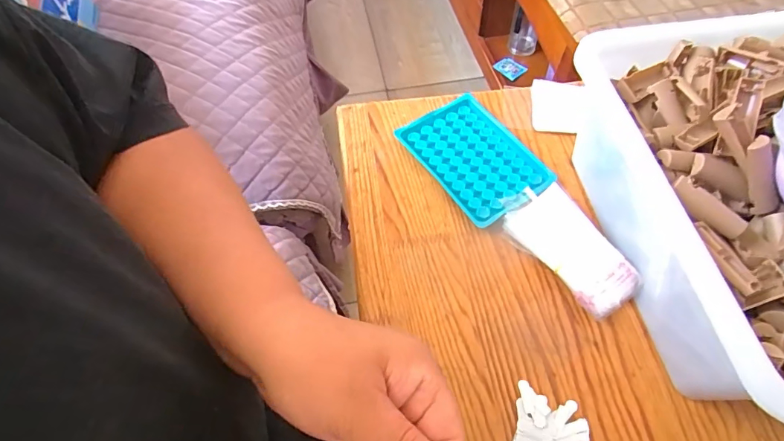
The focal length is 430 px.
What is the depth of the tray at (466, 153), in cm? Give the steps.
Opposite edges: (434, 110), (520, 205)
Physical size ≈ 12.2 cm
Apparent size = √((520 - 434)² + (205 - 110)²) = 128 px
Distance = focal length × physical size / apparent size = 430 × 12.2 / 128 = 41.0 cm
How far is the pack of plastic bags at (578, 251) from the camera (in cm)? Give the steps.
Opposite edges: (524, 189), (631, 296)
Physical size ≈ 12.5 cm
Apparent size = √((631 - 524)² + (296 - 189)²) = 151 px
Distance = focal length × physical size / apparent size = 430 × 12.5 / 151 = 35.6 cm
